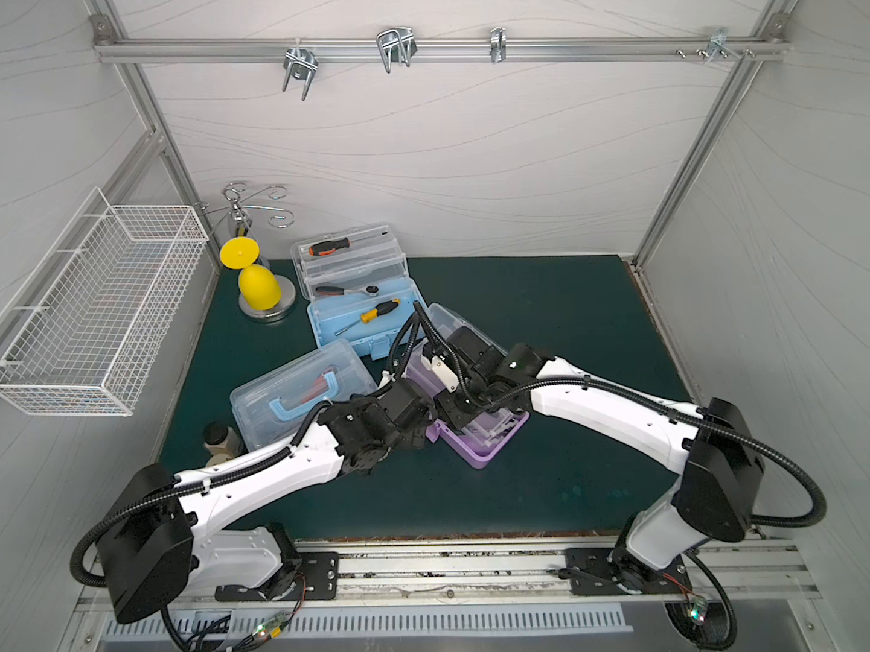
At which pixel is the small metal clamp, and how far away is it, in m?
(498, 49), 0.796 m
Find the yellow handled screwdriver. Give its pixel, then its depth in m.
(381, 309), 1.090 m
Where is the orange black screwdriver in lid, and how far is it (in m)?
(320, 249), 1.041 m
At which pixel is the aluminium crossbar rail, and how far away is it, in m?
(441, 47), 0.805 m
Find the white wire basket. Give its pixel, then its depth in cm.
(87, 327), 69.8 cm
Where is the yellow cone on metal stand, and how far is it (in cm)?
(263, 294), 96.4 cm
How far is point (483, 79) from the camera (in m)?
0.881
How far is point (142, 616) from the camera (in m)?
0.418
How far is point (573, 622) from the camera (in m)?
0.713
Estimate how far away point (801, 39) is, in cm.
78.3
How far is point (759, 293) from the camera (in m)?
0.852
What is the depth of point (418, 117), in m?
0.937
